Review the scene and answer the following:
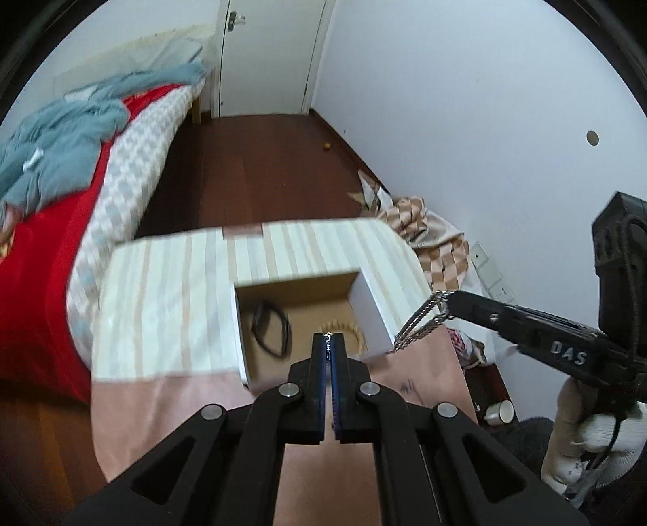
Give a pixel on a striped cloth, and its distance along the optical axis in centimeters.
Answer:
[169,299], 31.5 centimeters

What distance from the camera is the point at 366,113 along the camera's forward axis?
127.4cm

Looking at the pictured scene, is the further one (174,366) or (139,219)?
(139,219)

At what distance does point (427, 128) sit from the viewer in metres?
0.894

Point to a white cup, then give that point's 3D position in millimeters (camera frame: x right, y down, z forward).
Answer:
(501, 413), at (630, 498, 618)

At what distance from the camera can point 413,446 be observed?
0.166ft

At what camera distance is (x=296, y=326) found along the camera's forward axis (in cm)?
33.9

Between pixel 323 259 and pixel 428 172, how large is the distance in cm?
83.6

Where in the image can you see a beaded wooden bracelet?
(343, 328)

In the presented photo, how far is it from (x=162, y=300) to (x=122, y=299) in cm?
7.8

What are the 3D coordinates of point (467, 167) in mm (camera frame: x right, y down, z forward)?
(539, -408, 770)

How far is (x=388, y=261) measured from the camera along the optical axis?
444 mm

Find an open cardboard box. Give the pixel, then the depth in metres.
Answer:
[366, 301], 0.327 metres

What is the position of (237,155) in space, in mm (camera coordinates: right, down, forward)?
(-561, -758, 1373)

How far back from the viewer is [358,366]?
9.7 centimetres

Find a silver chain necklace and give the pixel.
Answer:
[420, 319]

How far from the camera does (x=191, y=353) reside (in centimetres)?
28.0

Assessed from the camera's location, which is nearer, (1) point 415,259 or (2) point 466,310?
(2) point 466,310

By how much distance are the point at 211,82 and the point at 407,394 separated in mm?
2352

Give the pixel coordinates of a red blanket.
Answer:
(45, 259)

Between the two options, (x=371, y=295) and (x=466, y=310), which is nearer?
(x=466, y=310)

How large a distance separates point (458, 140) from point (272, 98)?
5.841ft

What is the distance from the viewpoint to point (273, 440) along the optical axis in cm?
5.4
